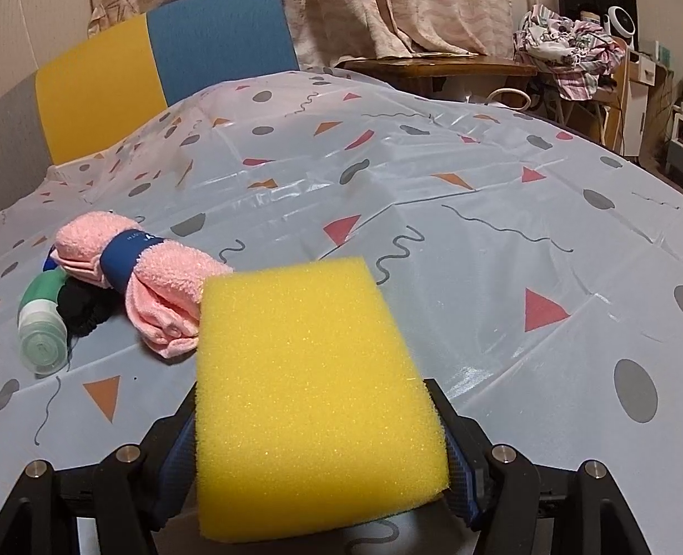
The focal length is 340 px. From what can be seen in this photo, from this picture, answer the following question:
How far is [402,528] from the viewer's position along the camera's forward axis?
0.084 meters

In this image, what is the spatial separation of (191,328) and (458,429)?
12.5 cm

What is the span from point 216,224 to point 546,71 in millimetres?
1506

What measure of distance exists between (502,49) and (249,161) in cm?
137.8

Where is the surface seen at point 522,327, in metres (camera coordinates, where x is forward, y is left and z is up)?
(0.141, -0.084, -0.022)

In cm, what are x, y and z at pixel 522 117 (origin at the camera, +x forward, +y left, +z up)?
(39.0, -25.5, 22.3)

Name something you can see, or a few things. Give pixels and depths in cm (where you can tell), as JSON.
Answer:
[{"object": "yellow sponge", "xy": [312, 389], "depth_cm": 9.4}, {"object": "black scrunchie", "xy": [87, 309], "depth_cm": 16.6}, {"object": "blue band", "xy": [119, 256]}, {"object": "green-capped bottle", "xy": [40, 323], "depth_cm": 14.3}, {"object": "cluttered wooden desk", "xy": [456, 67], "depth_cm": 74.2}, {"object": "patterned tablecloth", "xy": [484, 217], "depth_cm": 21.0}]

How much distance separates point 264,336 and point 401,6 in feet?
3.786

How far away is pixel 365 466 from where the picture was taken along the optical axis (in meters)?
0.076

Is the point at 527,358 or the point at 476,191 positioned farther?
the point at 476,191

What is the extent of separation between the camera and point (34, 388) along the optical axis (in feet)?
0.449

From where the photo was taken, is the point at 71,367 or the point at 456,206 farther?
the point at 456,206

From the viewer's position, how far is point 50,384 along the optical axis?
0.140 metres

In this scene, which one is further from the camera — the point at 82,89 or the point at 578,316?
the point at 82,89

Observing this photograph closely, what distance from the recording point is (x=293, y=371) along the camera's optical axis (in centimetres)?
9.9

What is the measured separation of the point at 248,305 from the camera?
122mm

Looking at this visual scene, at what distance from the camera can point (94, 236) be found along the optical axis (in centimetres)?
15.4

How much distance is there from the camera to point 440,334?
14.3 cm
